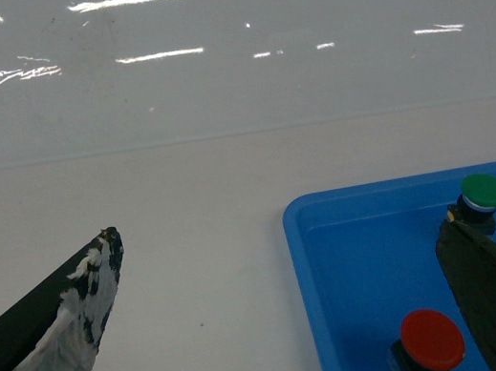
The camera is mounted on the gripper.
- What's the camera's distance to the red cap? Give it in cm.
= 23.7
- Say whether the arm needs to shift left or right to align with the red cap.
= right
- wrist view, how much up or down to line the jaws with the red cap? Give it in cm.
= down: 15.0
